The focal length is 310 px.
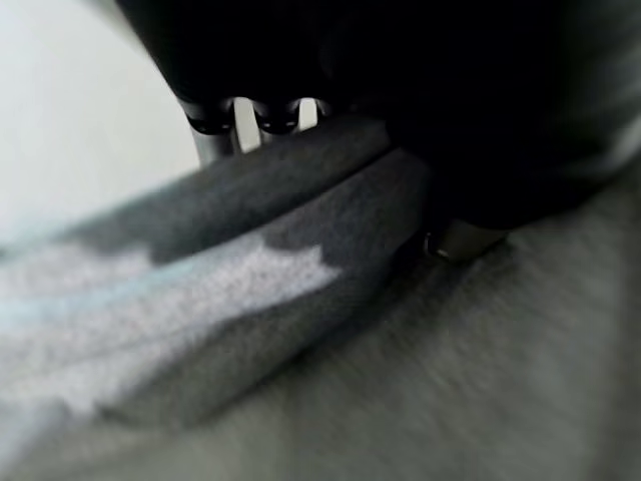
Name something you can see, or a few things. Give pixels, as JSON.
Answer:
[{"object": "cloth", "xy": [299, 302]}]

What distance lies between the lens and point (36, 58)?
1.106 feet

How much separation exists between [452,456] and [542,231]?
5.0 cm

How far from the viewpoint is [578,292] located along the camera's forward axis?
6.1 cm

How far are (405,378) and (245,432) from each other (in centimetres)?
4.7

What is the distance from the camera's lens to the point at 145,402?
0.294 ft

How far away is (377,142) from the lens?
7.8cm

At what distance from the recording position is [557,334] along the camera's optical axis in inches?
2.38

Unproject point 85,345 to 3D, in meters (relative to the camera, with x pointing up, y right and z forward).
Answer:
(-0.022, -0.062, 0.081)

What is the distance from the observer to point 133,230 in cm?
7.7

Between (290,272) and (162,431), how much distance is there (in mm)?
64

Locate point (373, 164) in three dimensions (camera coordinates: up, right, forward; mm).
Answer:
(23, 11, 77)

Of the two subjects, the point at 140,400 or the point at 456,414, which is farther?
the point at 140,400

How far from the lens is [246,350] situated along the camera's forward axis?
8.4 cm

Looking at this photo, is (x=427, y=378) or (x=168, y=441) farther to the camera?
(x=168, y=441)

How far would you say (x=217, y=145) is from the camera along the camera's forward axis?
4.16 inches
